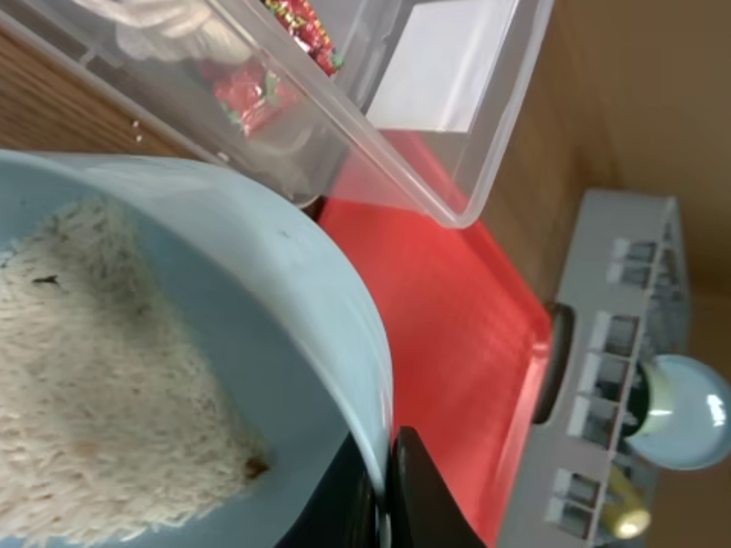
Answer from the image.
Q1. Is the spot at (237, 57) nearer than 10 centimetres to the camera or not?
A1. no

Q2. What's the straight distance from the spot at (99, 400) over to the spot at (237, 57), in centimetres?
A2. 14.1 centimetres

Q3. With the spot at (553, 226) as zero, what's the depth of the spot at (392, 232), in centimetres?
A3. -22.8 centimetres

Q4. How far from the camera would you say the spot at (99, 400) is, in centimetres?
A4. 11.6 centimetres

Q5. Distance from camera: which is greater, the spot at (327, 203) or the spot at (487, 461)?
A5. the spot at (487, 461)

